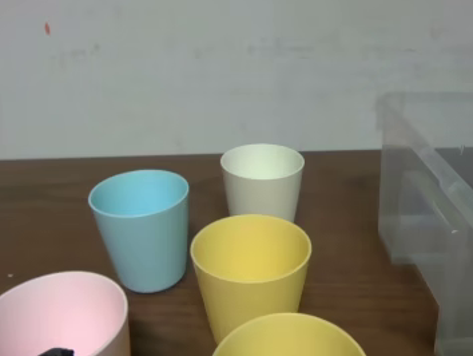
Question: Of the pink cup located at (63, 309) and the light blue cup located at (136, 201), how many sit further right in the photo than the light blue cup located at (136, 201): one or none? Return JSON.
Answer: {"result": "none"}

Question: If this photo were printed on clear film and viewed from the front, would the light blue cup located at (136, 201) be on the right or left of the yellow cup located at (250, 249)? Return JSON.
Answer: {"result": "left"}

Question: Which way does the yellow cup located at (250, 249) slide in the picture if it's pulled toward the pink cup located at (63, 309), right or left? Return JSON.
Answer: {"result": "left"}

